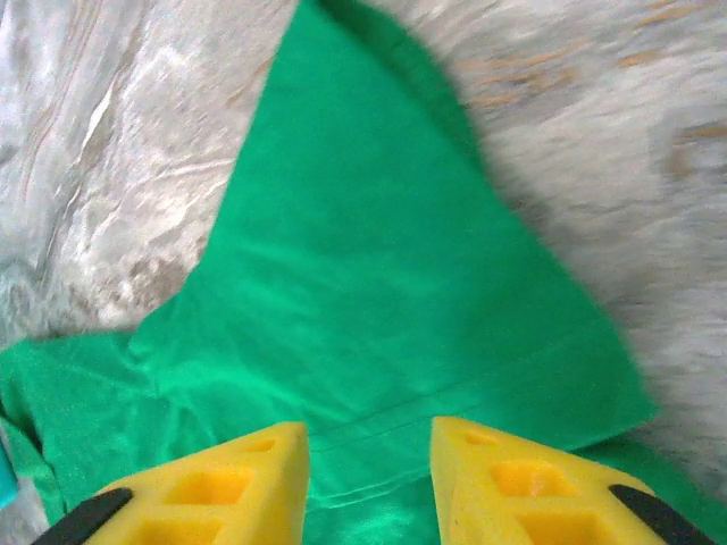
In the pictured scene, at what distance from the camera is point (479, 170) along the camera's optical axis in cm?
11.8

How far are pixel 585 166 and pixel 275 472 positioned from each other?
0.094 metres

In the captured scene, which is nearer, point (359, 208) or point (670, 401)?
point (670, 401)

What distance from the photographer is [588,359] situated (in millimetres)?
100

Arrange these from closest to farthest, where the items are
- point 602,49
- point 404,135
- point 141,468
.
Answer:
point 602,49 → point 404,135 → point 141,468

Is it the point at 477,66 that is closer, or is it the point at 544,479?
the point at 544,479

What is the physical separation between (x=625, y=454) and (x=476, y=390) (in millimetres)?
37

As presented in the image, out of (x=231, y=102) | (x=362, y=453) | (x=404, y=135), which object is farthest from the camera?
(x=231, y=102)

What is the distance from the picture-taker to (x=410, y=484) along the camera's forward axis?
14.3 centimetres

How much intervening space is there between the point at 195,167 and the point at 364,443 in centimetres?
13.4

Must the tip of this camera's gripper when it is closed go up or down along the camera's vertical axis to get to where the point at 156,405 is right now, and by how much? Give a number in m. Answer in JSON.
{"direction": "down", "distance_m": 0.040}

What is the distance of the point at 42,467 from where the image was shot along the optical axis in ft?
1.328

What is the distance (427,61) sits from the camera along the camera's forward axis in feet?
0.394

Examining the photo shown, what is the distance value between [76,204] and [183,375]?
0.478ft

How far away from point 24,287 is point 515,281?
39.8 centimetres

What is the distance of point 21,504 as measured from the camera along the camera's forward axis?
520 mm

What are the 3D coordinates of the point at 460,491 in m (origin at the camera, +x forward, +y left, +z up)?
(0.072, -0.016, -0.036)

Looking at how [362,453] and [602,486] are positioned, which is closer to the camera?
[602,486]

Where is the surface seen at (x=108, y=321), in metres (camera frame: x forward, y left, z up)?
(0.276, 0.161, -0.031)

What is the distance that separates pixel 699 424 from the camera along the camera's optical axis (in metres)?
0.102

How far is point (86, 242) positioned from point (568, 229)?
27.4 centimetres

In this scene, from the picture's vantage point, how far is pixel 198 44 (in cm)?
17.4

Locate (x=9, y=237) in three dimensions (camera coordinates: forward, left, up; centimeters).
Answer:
(35.1, 28.4, 2.8)

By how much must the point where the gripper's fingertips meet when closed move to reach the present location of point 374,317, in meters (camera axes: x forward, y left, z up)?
(0.041, -0.002, 0.022)

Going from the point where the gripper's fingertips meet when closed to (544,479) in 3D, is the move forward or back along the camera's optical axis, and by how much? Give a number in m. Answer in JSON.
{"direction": "back", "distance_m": 0.022}

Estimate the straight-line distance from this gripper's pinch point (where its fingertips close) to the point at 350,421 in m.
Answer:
0.057

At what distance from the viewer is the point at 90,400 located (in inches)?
12.24
